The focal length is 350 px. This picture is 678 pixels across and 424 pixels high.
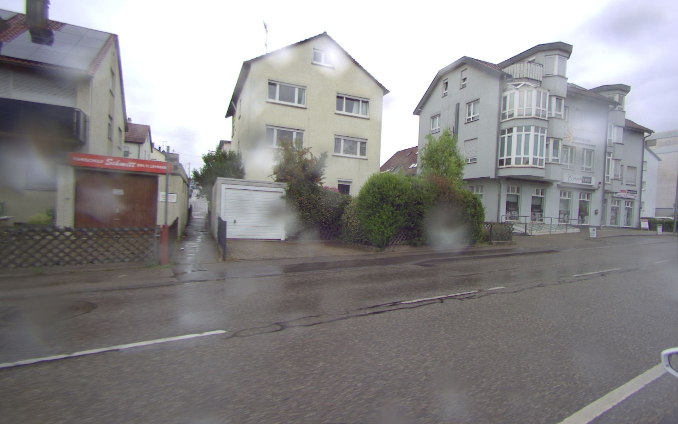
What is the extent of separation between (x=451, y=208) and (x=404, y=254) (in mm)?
2710

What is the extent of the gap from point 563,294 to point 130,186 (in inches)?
528

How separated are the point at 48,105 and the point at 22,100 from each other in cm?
83

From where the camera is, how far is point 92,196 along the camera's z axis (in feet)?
39.5

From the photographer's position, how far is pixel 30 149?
14.6m

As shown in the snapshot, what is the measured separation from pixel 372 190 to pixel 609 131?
95.8 ft

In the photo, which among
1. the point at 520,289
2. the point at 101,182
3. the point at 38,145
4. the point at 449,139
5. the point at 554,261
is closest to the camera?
the point at 520,289

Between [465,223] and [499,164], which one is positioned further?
[499,164]

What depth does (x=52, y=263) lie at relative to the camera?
25.8 ft

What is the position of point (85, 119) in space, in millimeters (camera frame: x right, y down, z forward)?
(-11228, -4008, 15254)

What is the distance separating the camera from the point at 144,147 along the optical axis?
5059 cm

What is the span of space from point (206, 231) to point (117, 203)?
16.2 feet

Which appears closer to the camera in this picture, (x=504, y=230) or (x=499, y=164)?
(x=504, y=230)

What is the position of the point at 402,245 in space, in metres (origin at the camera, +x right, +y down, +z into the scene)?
(2.30, 1.11, 13.09)

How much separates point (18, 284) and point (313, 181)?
10506 mm

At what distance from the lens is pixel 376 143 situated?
24.2m

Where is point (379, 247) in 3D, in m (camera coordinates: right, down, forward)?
(1.40, 1.16, 12.85)

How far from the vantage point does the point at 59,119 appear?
13.9 meters

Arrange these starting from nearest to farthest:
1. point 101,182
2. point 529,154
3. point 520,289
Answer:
point 520,289
point 101,182
point 529,154

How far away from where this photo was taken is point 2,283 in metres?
6.98

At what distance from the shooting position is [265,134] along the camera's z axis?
21.6m

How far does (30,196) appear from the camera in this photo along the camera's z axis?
576 inches

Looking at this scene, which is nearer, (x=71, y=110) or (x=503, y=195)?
(x=71, y=110)
